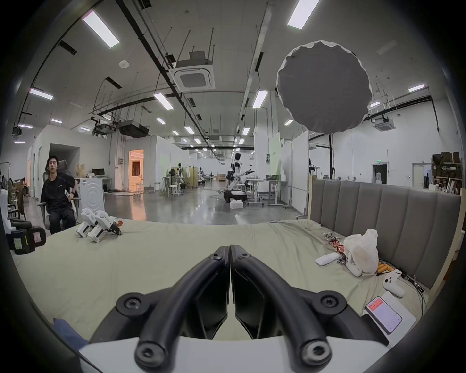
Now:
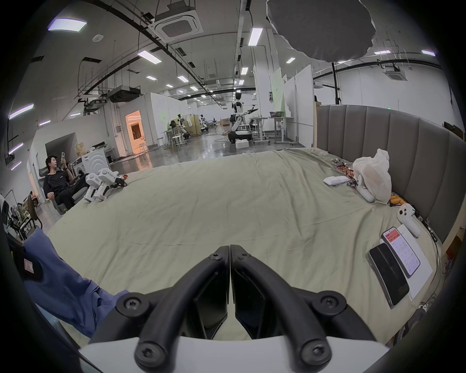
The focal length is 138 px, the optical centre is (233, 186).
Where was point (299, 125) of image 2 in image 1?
[293, 189]
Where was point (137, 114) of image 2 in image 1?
[140, 152]
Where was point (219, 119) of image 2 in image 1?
[216, 174]
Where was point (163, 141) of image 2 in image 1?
[160, 187]
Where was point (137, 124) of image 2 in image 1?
[138, 162]
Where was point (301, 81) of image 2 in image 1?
[297, 147]
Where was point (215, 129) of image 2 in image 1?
[211, 183]
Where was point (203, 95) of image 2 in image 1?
[204, 149]
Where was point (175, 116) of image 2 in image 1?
[175, 164]
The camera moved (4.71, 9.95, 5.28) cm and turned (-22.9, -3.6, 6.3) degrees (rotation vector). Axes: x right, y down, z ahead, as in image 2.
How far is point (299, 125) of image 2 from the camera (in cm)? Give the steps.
In image 1: (293, 189)
Lens distortion: too large to triangulate
Estimated depth ≈ 286.7 cm
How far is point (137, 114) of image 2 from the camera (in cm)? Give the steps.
In image 1: (140, 152)
Lens distortion: too large to triangulate
Estimated depth ≈ 529.1 cm
